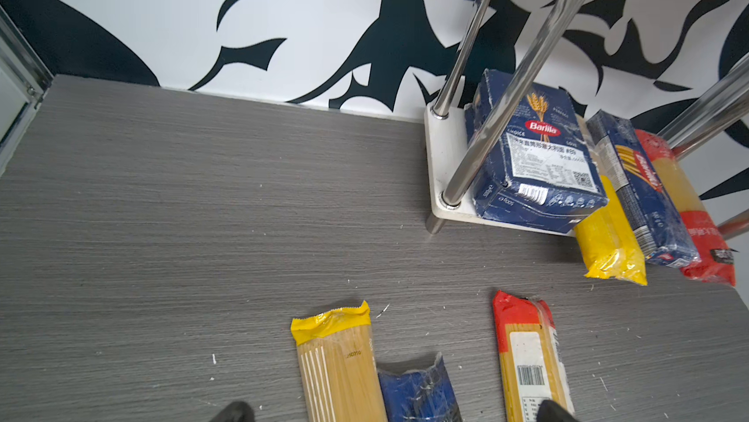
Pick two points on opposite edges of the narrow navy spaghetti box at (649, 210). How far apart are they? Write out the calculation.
Real span ≈ 27.3 cm
Opposite edges: (600, 110), (678, 267)
Apparent span = sqrt((678 - 600)^2 + (267 - 110)^2) = 175 px
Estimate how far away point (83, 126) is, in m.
0.383
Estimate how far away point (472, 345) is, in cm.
37.8
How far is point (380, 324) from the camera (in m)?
0.360
